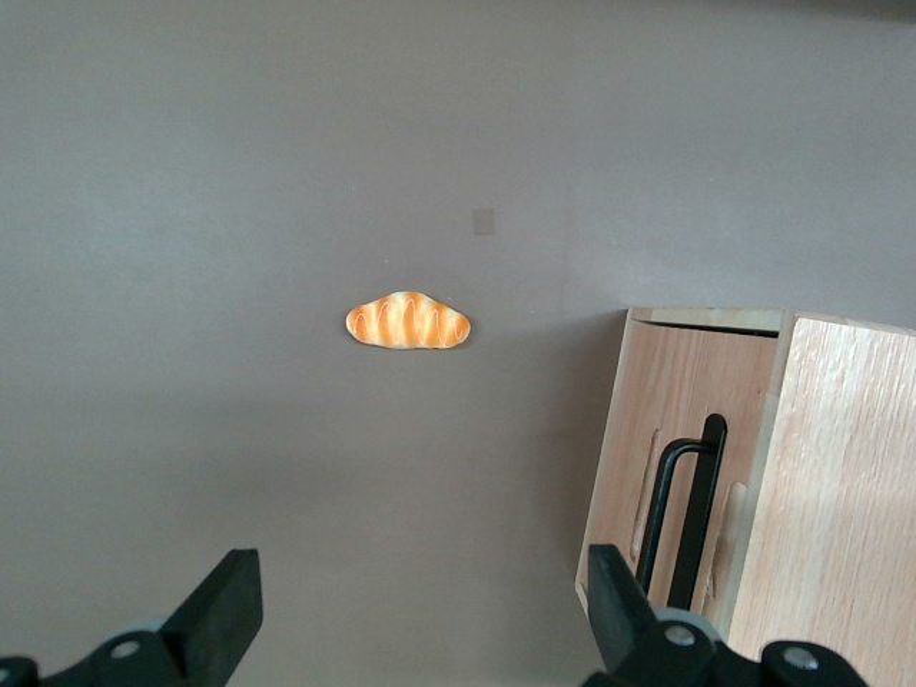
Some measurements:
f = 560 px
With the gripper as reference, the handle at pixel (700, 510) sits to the right.
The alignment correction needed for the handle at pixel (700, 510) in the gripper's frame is 18cm right and 9cm down.
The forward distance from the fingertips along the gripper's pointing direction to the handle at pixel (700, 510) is 21cm.
